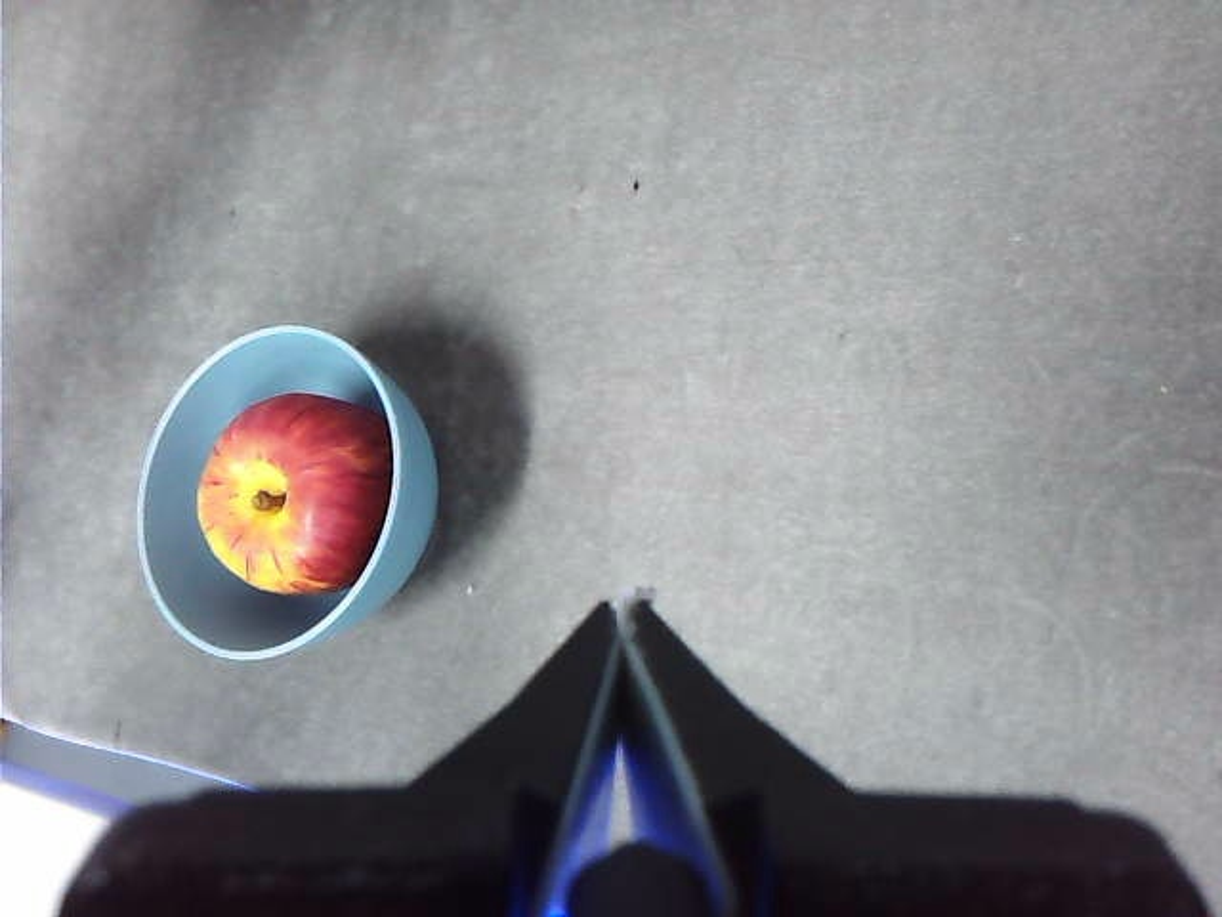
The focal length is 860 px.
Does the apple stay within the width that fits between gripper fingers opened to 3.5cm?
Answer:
No
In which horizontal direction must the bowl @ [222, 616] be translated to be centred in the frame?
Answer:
Right
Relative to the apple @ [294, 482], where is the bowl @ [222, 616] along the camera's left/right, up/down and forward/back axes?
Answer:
4.0cm left, 5.2cm down, 3.3cm forward
